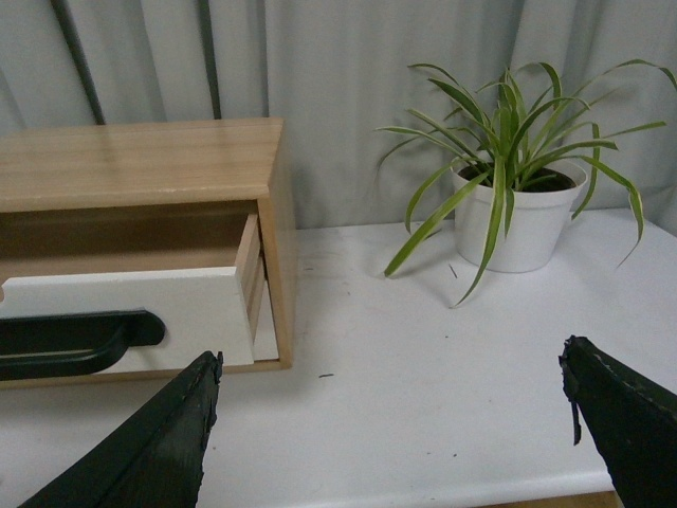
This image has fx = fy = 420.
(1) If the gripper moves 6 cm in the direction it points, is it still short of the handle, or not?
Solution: yes
